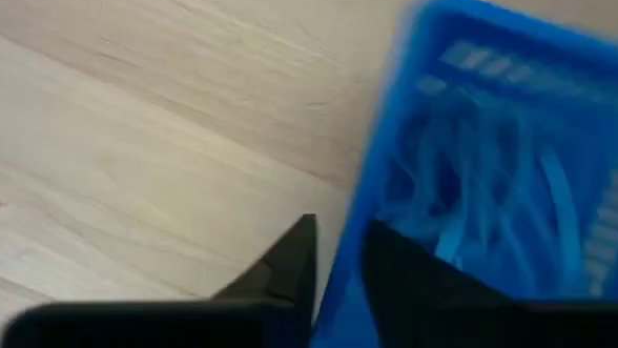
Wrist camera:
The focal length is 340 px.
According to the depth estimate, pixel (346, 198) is 138 millimetres from the camera.
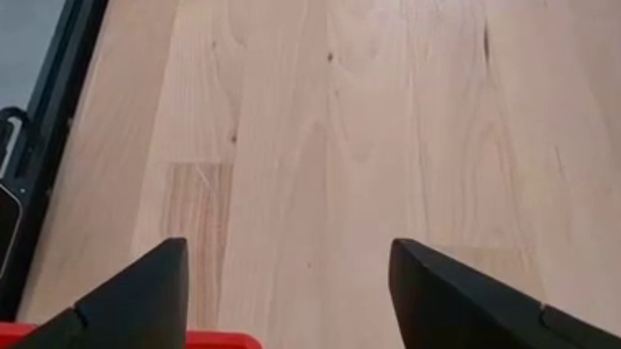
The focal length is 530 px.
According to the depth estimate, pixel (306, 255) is 246 millimetres from the camera.
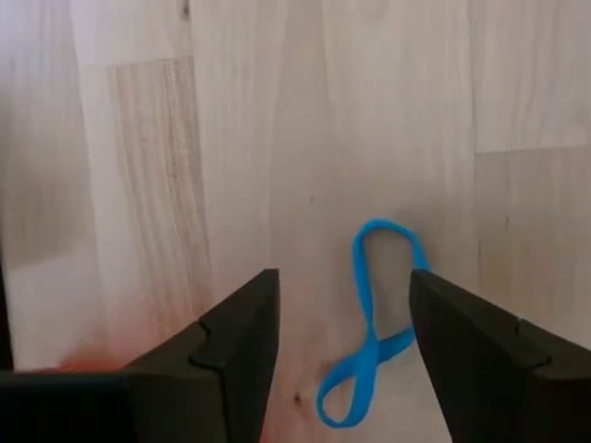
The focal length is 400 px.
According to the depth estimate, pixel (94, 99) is 150 millimetres from the camera.
